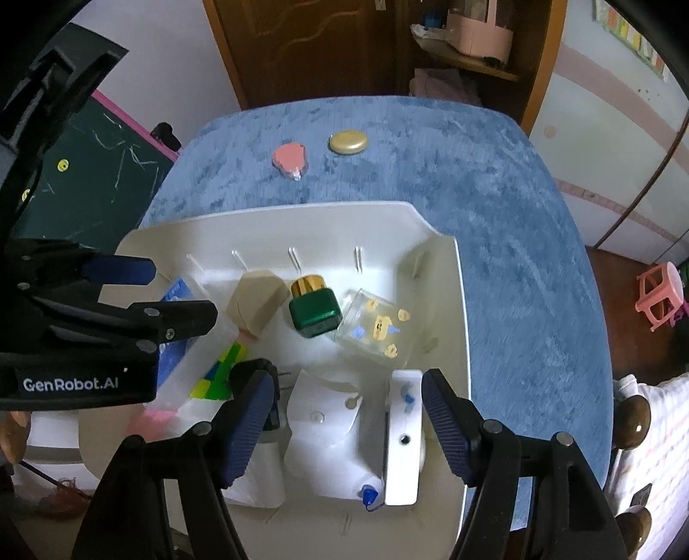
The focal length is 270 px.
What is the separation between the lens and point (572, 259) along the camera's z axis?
0.776 feet

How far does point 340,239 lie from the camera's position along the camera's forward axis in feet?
0.698

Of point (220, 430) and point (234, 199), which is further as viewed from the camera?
point (234, 199)

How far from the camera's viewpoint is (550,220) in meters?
0.259

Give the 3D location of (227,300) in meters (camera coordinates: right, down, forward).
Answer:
(-0.124, -0.004, 0.253)

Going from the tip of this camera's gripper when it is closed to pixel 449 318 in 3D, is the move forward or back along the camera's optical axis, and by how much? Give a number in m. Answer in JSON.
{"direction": "forward", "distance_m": 0.032}

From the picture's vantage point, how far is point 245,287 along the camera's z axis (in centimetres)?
22.9

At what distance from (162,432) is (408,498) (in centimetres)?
24.0

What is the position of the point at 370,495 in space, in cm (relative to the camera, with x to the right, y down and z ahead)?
(1.8, 15.1, 17.1)

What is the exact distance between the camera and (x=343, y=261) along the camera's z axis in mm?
243

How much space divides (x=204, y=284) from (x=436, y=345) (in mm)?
242

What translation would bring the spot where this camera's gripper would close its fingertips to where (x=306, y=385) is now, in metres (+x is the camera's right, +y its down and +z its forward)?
(-0.034, 0.026, 0.069)

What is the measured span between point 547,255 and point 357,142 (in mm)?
282

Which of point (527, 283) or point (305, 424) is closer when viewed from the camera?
point (305, 424)

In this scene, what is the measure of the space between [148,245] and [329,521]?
1.022 ft

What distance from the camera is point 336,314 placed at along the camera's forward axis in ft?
0.660

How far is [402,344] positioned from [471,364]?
7.2cm

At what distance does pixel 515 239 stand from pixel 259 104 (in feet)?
4.988

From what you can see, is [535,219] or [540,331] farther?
[535,219]

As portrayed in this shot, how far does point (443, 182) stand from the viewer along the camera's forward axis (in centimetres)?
29.1

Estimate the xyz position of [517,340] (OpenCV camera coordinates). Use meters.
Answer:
(0.159, 0.034, 0.212)

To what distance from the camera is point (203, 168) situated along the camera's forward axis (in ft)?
1.161

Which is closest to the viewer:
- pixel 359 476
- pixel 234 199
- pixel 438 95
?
pixel 359 476

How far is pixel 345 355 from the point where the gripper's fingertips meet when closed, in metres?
0.095

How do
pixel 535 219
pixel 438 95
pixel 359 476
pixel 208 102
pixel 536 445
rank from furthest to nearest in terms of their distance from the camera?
pixel 208 102 > pixel 438 95 > pixel 535 219 > pixel 359 476 > pixel 536 445

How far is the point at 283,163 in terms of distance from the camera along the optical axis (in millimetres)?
310

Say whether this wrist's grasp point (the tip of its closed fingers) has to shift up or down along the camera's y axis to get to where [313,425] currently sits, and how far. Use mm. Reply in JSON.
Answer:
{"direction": "down", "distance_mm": 55}
